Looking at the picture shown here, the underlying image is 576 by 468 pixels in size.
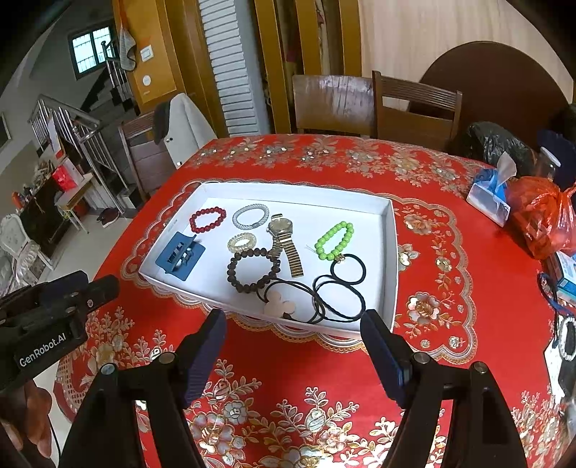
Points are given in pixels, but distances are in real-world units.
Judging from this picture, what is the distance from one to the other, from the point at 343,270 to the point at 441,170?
0.388 meters

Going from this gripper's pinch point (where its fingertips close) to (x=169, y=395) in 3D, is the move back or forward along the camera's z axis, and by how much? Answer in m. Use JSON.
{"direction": "back", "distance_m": 0.073}

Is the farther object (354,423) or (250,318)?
(250,318)

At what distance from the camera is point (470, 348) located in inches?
7.40

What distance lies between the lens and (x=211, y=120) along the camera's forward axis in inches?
38.23

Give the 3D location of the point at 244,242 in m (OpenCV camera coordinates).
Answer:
(-0.067, -0.019, 0.320)

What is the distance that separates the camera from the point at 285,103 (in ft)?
2.885

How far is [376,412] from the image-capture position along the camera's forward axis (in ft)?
0.562

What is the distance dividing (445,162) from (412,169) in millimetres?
143

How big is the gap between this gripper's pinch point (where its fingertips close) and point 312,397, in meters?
0.125

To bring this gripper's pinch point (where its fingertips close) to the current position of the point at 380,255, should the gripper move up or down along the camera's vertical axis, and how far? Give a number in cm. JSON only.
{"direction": "up", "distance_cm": 3.7}

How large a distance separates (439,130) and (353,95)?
38.9cm

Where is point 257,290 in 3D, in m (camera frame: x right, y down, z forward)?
(-0.040, 0.043, 0.270)

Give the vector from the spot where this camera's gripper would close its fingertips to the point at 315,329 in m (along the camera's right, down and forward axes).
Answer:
(0.026, 0.043, 0.098)

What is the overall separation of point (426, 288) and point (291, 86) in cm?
102.2

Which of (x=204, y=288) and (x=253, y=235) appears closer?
(x=204, y=288)

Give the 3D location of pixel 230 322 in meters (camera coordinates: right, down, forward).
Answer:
(-0.071, 0.080, 0.251)

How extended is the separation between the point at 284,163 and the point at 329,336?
0.372m

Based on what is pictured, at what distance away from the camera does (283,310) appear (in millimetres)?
250

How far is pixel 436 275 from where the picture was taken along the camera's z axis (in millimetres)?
257

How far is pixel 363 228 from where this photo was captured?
0.316m

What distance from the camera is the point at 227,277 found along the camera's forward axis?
28.2 cm

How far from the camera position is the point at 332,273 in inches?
10.78

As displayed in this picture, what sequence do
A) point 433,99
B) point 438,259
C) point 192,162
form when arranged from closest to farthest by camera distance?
point 438,259, point 192,162, point 433,99

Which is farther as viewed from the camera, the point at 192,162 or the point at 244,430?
the point at 192,162

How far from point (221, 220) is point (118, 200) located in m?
2.224

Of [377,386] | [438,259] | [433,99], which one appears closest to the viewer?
[377,386]
